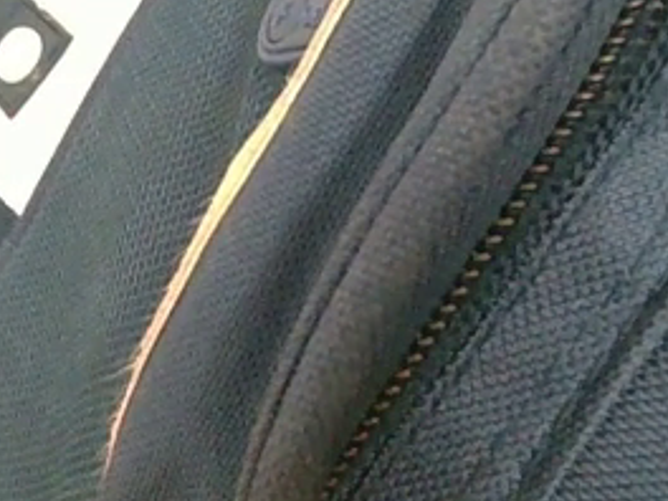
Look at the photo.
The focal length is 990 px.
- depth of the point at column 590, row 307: 0.097 meters
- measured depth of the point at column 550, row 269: 0.096 meters
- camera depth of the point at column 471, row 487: 0.094 meters
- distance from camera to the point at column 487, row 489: 0.094 meters
